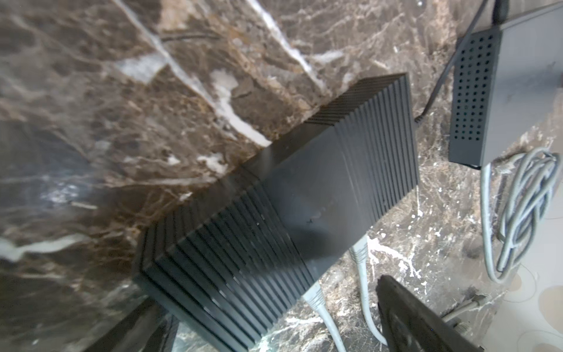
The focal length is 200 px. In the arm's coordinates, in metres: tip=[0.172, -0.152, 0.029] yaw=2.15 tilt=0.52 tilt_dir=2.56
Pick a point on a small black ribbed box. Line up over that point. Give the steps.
Small black ribbed box: pixel (304, 195)
Going straight down, the gripper lands at: (277, 289)
Error right in the image ≈ 0.013 m
Error up in the image ≈ 0.043 m
Image right, in the arm's axes = (cos(yaw), sin(yaw)) = (cos(2.15), sin(2.15)) = (-0.547, 0.837)
Image up, in the arm's axes = (-sin(yaw), cos(yaw)) = (-0.837, -0.547)
Move = error right × image right + error up × image up = 0.013 × (-0.547, 0.837) + 0.043 × (-0.837, -0.547) = (-0.043, -0.013) m
Goal = tip + move = (0.172, -0.152) + (-0.043, -0.013) = (0.129, -0.165) m
Distance to move = √((-0.043)² + (-0.013)²) = 0.045 m
Lined up before the move (within 0.02 m)? 0.045 ≥ 0.02, so no
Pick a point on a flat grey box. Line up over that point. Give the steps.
Flat grey box: pixel (502, 91)
Going straight down, the gripper lands at: (277, 289)
Error right in the image ≈ 0.198 m
Error up in the image ≈ 0.092 m
Image right, in the arm's axes = (cos(yaw), sin(yaw)) = (cos(2.15), sin(2.15)) = (-0.547, 0.837)
Image up, in the arm's axes = (-sin(yaw), cos(yaw)) = (-0.837, -0.547)
Move = error right × image right + error up × image up = 0.198 × (-0.547, 0.837) + 0.092 × (-0.837, -0.547) = (-0.185, 0.115) m
Goal = tip + move = (0.172, -0.152) + (-0.185, 0.115) = (-0.013, -0.037) m
Distance to move = √((-0.185)² + 0.115²) = 0.218 m
Lined up before the move (within 0.02 m)? 0.218 ≥ 0.02, so no
